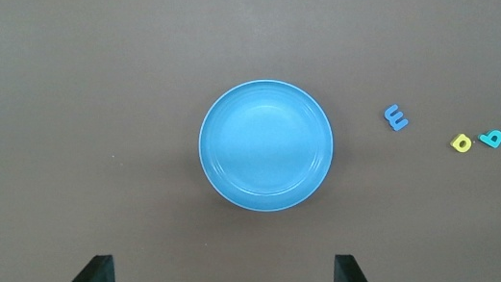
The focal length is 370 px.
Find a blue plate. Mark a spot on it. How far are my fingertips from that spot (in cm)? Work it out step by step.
Where the fingertips would meet: pixel (225, 263), depth: about 16.4 cm
Blue plate: pixel (266, 142), depth: about 56.6 cm
Ahead = object depth - fingertip depth = 56.6 - 16.4 = 40.2 cm
Right of the fingertips: about 3.7 cm
Down from the fingertips: about -3.1 cm
Total distance = sqrt(ahead^2 + right^2 + down^2) = sqrt(40.2^2 + 3.7^2 + (-3.1)^2) = 40.5 cm
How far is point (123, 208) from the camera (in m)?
0.593
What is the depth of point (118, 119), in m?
0.576
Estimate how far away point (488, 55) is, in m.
0.549
